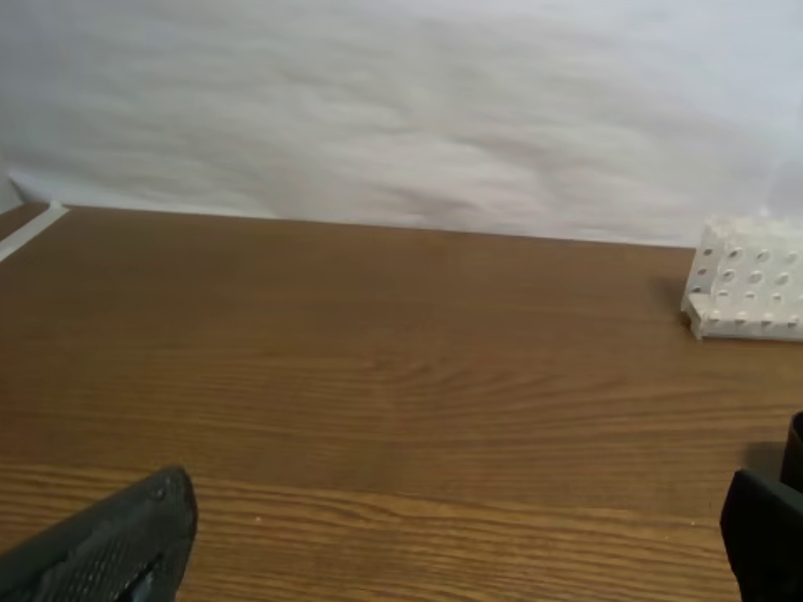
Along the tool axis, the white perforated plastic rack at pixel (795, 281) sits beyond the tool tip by 345 mm.
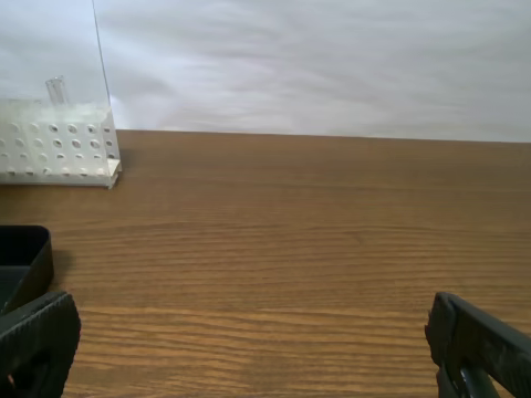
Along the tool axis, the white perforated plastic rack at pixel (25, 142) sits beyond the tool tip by 336 mm.
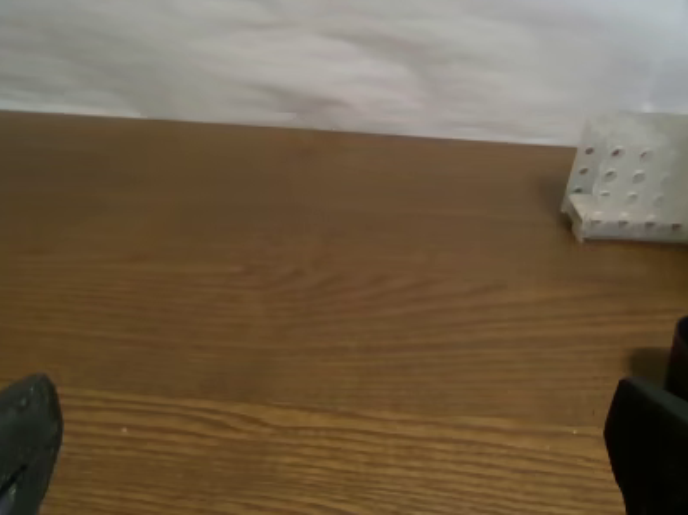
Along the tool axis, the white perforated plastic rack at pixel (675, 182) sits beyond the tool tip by 347 mm.
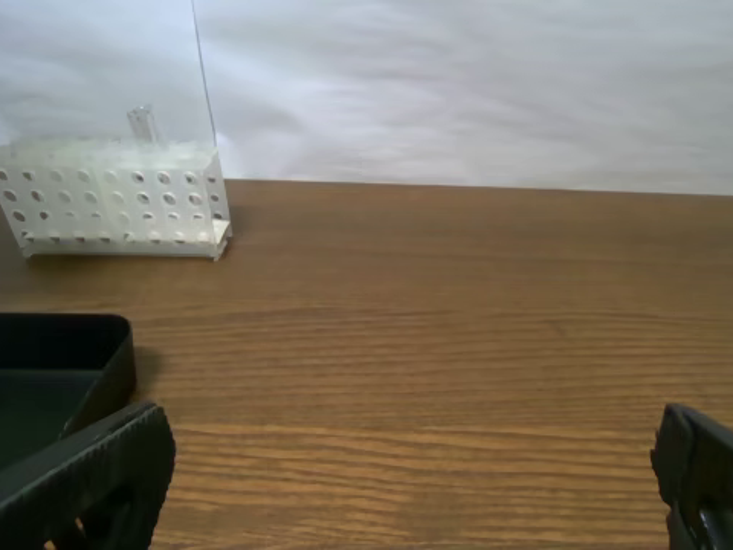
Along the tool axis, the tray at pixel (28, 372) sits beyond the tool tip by 185 mm.
